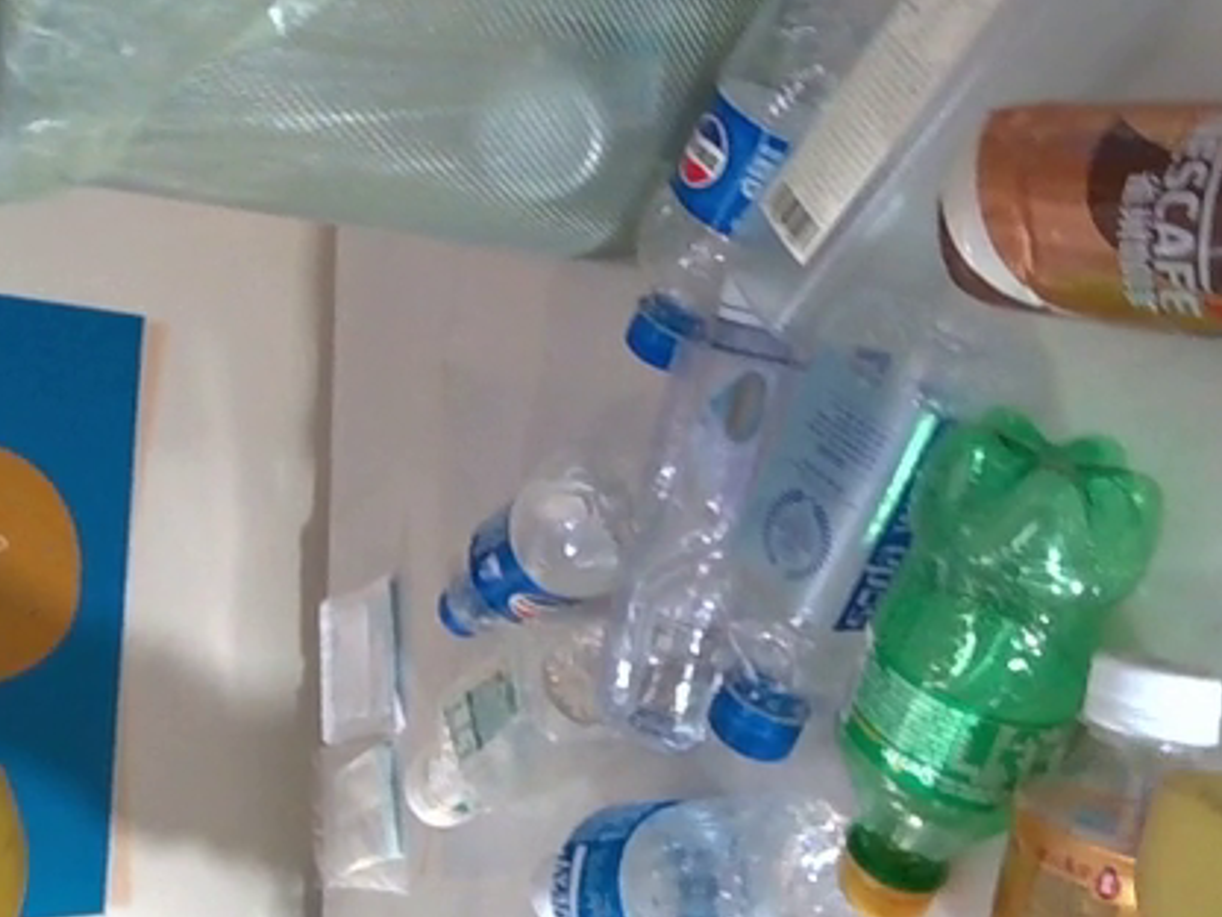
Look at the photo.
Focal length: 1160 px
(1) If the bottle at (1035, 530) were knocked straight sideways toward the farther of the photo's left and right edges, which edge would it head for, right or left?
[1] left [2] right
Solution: 1
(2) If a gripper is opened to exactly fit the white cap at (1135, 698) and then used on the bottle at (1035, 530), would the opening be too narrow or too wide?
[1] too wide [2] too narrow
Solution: 2
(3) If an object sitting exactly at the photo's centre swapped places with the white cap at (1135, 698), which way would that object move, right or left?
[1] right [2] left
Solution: 1
